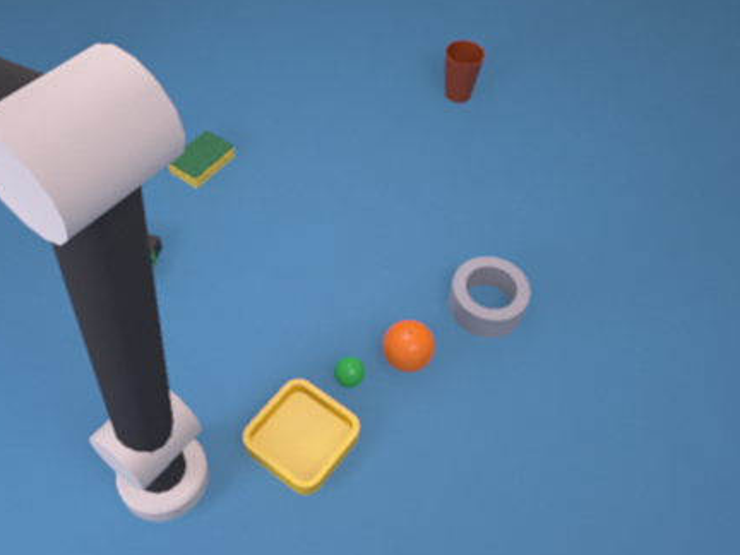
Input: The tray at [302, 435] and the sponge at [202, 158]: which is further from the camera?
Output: the sponge
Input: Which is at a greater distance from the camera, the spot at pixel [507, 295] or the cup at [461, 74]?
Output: the cup at [461, 74]
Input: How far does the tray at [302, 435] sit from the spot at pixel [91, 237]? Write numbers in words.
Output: twenty-four inches
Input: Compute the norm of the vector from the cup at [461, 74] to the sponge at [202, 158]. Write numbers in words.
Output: nineteen inches
